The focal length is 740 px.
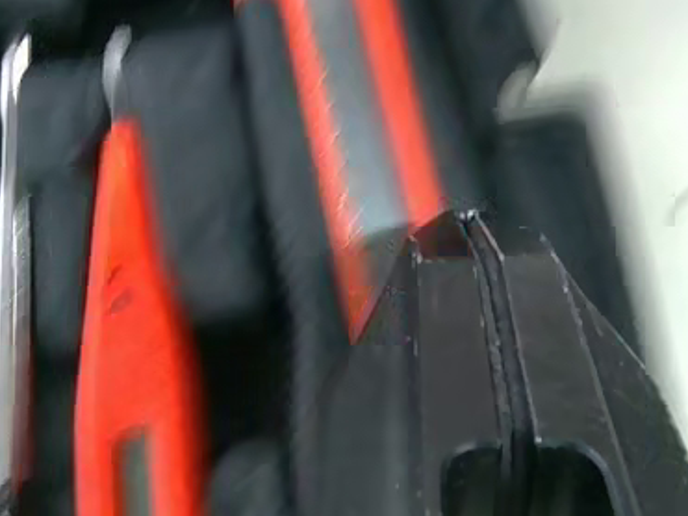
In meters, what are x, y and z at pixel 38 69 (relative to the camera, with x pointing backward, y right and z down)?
(-0.133, -0.055, -0.034)

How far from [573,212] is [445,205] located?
0.065ft

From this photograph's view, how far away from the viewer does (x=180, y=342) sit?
0.381 feet

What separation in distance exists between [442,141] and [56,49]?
78 mm

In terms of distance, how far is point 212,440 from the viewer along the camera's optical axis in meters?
0.116

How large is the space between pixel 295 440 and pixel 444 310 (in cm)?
5.1

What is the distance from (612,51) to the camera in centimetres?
13.9

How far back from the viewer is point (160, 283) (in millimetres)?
117

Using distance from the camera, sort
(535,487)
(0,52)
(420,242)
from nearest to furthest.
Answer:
(535,487) → (420,242) → (0,52)

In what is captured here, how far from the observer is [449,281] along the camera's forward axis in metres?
0.072

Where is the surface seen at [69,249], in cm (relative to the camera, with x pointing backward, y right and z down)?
(-12.3, -4.4, -0.2)

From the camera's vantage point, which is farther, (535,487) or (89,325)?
(89,325)

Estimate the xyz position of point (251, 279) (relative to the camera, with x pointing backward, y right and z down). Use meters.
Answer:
(-0.119, -0.015, 0.003)

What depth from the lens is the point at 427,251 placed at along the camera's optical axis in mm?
79

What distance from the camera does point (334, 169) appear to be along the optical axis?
0.109m

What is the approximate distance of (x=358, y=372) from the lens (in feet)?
0.219

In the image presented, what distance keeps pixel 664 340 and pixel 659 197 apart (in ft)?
0.086

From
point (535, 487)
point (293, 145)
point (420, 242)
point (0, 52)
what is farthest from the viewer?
point (0, 52)

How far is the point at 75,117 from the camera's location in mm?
129

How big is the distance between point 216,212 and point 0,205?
0.124 feet

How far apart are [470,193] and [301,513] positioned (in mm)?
52
